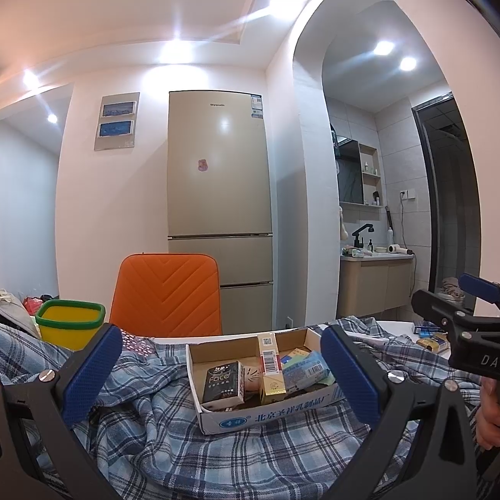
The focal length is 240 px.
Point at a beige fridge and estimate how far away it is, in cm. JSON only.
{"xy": [219, 207], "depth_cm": 113.1}
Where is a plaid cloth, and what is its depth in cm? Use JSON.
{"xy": [146, 443], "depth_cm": 17.9}
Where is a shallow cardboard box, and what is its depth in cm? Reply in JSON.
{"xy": [204, 356], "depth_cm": 39.1}
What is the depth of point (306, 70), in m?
1.19
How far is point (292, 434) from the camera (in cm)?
20.9
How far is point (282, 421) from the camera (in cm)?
22.4
